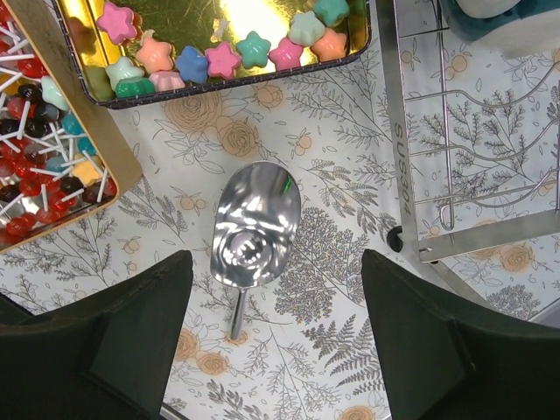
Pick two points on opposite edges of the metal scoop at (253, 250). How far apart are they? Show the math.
Physical size ≈ 5.8 cm
Edges: (213, 238), (286, 261)
Apparent size = sqrt((286 - 213)^2 + (261 - 238)^2) = 77 px
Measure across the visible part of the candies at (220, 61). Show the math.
Physical size ≈ 2.2 cm
Edges: (208, 63), (241, 58)
Apparent size = sqrt((241 - 208)^2 + (63 - 58)^2) = 33 px
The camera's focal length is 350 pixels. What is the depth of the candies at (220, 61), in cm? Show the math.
Distance from the camera = focal length * physical size / apparent size = 350 * 2.2 / 33 = 23.3 cm
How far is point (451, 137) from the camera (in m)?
0.28
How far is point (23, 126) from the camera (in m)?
0.23
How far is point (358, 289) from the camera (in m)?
0.32
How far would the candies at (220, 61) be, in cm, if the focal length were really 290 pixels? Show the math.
Distance from the camera = focal length * physical size / apparent size = 290 * 2.2 / 33 = 19.3 cm
